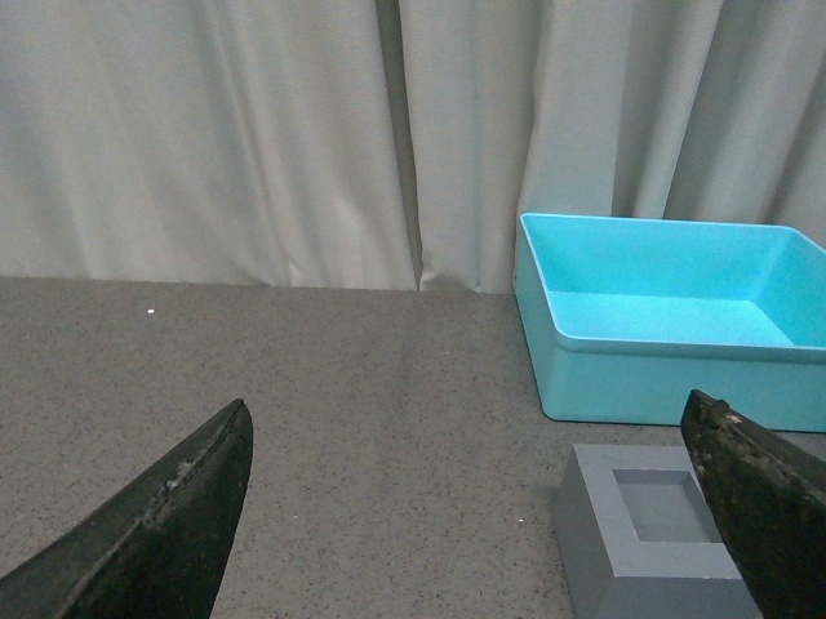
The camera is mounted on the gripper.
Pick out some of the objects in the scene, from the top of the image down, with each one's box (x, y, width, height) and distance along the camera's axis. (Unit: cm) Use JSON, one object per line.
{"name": "white curtain", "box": [0, 0, 826, 291], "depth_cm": 55.3}
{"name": "light blue plastic bin", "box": [515, 214, 311, 218], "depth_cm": 60.9}

